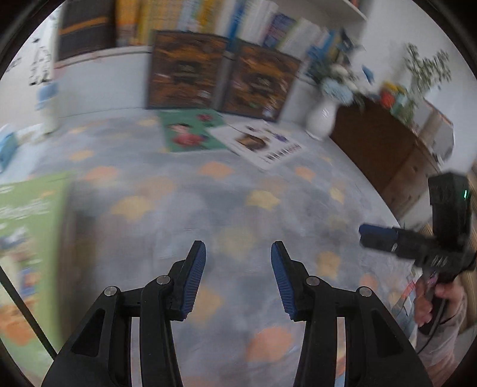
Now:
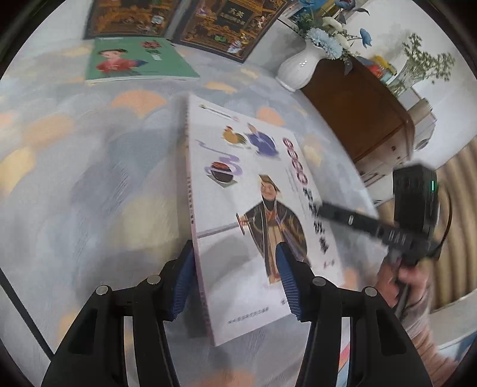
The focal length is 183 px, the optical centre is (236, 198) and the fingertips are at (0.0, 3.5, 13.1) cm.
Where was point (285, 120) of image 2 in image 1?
[315, 172]
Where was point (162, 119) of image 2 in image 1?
[233, 181]
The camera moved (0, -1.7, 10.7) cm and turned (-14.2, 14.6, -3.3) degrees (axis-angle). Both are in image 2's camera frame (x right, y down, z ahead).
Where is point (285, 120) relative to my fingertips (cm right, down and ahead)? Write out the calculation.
In image 1: (315, 172)
Lens distortion: too large to triangulate
Depth ~ 29.1 cm
Right of the camera ~ 8.5 cm
Down from the camera ~ -13.5 cm
Offset = (right, down, depth) - fingertips = (8.5, -13.5, 29.1) - (0.0, 3.5, 13.1) = (8.5, -17.0, 16.0) cm
Between the fingers? no
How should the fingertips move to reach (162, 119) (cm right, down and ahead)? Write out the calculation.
In image 1: (233, 181)
Lens distortion: too large to triangulate
Depth ~ 15.6 cm
Right of the camera ~ -7.2 cm
Down from the camera ~ -7.7 cm
Offset = (right, down, depth) - fingertips = (-7.2, -7.7, 15.6) - (0.0, 3.5, 13.1) = (-7.2, -11.2, 2.5) cm
Between the fingers? no
